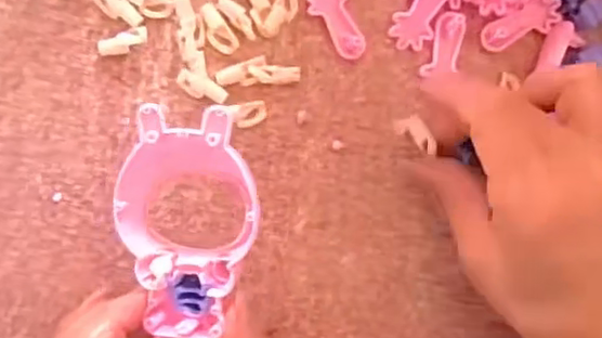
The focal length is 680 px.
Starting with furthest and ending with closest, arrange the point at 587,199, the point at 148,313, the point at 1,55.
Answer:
the point at 1,55, the point at 148,313, the point at 587,199

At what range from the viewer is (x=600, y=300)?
24.6 centimetres

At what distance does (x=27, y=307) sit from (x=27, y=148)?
0.248ft

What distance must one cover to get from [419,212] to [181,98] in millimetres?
127

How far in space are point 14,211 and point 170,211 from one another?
75 millimetres

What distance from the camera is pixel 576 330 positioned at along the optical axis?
258 mm

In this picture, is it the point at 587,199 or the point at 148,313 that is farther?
the point at 148,313

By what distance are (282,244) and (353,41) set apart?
102mm

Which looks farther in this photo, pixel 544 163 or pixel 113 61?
pixel 113 61

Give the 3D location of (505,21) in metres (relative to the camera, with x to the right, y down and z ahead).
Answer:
(0.097, -0.070, 0.326)

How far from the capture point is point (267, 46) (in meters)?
0.324

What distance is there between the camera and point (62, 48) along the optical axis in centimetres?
31.9

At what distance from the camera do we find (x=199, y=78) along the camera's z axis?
316 millimetres

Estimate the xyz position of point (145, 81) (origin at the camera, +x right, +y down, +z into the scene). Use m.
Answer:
(-0.074, -0.042, 0.321)

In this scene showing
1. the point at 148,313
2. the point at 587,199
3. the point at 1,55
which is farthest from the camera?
the point at 1,55

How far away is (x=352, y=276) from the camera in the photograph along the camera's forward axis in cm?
32.5

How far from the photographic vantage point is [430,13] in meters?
0.320

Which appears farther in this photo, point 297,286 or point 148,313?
point 297,286

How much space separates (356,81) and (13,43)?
0.164 m

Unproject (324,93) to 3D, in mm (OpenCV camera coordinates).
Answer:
(11, -36, 327)

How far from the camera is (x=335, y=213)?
326 millimetres

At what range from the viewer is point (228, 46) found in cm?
32.2
